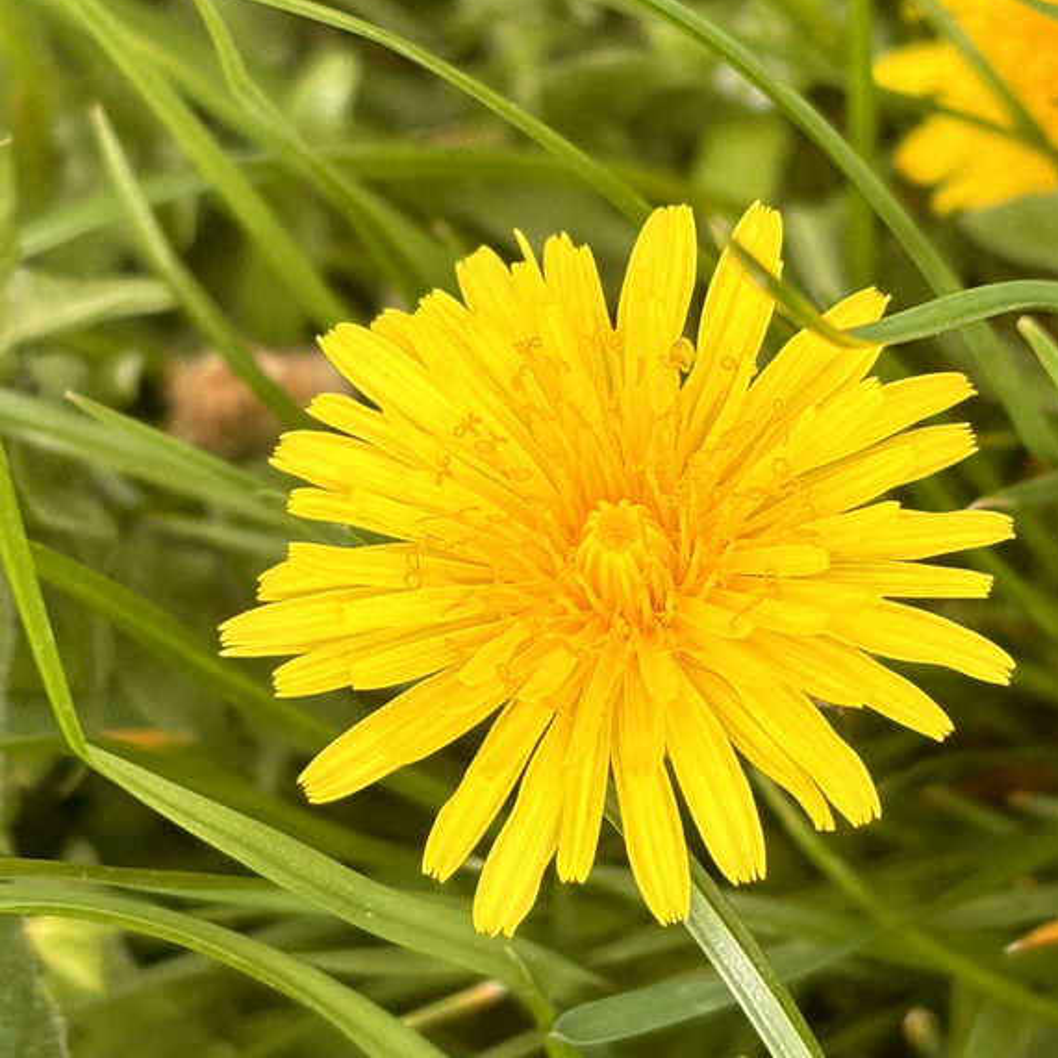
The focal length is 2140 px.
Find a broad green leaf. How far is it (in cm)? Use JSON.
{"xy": [338, 884], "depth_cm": 10.4}
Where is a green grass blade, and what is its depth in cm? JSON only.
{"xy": [425, 62], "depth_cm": 11.0}
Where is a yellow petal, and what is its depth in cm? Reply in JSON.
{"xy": [525, 840], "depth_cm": 10.2}
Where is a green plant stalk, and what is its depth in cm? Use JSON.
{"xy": [188, 282], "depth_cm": 13.1}
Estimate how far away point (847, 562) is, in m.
0.102
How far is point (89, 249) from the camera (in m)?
0.155
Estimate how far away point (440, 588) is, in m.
0.104
